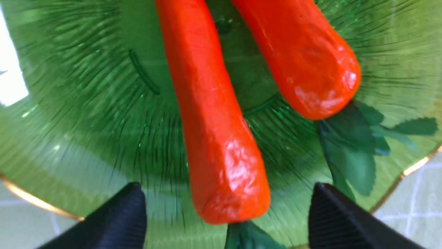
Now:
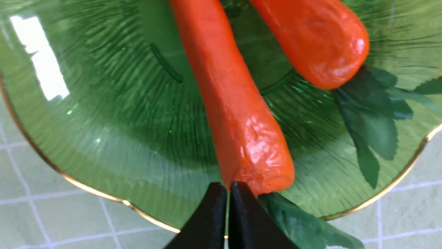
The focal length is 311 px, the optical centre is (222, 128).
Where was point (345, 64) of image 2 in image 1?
[334, 97]
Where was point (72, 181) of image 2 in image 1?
[19, 192]
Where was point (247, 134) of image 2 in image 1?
[228, 159]
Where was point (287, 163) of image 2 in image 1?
[265, 191]
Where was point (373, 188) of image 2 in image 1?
hidden
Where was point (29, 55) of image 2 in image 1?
out of view
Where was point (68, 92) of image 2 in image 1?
[27, 92]
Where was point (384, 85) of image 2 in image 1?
[370, 122]
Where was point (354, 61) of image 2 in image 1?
[344, 95]
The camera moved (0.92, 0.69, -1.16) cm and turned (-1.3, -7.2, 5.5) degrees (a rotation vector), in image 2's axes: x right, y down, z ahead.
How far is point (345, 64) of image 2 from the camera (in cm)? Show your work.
Match in image 1: (334, 97)
Lens distortion: small
Corrected for the turn = (334, 97) rotated by (1.3, 7.2, -5.5) degrees = (377, 75)
Disparity in x = 377 - 345 = 32 px
Pixels from centre = 377 - 222 = 155 px
Depth = (focal length * move right - pixels from centre * move ahead) / disparity = (311 * 0.92 - 155 * (-1.16)) / 32 = (286.12 - (-179.8)) / 32 = 465.92 / 32 = 14.6 cm
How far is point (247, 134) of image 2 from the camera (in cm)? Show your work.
Match in image 1: (228, 159)
Lens distortion: small
Corrected for the turn = (228, 159) rotated by (1.3, 7.2, -5.5) degrees = (270, 150)
Disparity in x = 270 - 247 = 23 px
Pixels from centre = 270 - 222 = 48 px
Depth = (focal length * move right - pixels from centre * move ahead) / disparity = (311 * 0.92 - 48 * (-1.16)) / 23 = (286.12 - (-55.68)) / 23 = 341.8 / 23 = 14.9 cm
